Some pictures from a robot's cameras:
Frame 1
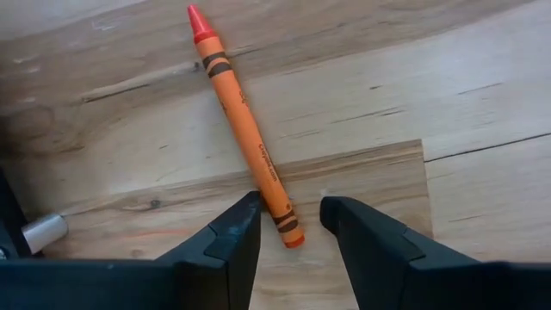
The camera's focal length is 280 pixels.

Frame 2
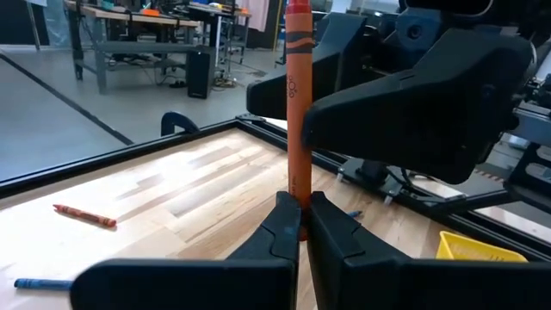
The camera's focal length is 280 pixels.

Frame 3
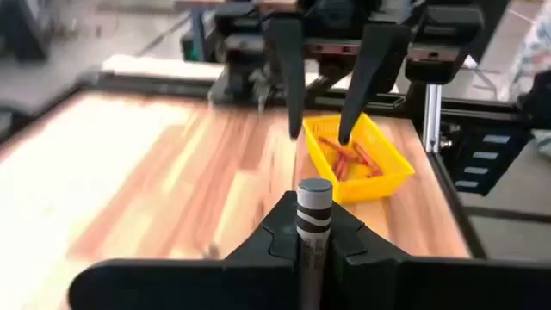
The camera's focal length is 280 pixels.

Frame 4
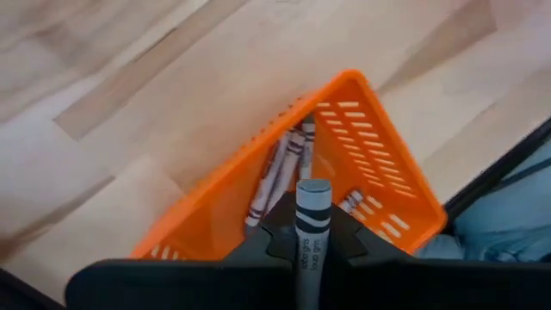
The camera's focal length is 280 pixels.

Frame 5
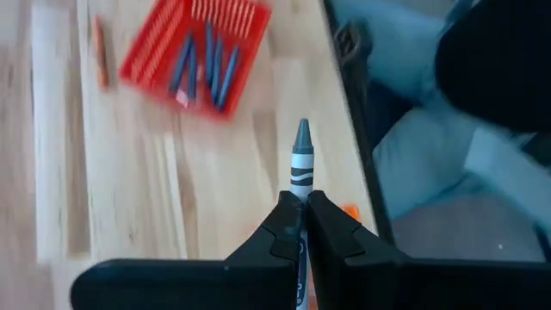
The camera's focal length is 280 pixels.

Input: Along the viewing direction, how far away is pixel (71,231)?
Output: 27.0 cm
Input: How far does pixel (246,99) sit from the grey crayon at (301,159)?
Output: 26.4 cm
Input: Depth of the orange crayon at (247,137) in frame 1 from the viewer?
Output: 9.5 cm
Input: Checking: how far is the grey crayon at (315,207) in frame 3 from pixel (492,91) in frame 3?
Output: 312.0 cm
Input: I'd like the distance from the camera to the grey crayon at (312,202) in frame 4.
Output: 7.0 cm
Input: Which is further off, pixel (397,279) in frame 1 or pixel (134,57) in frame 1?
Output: pixel (134,57) in frame 1
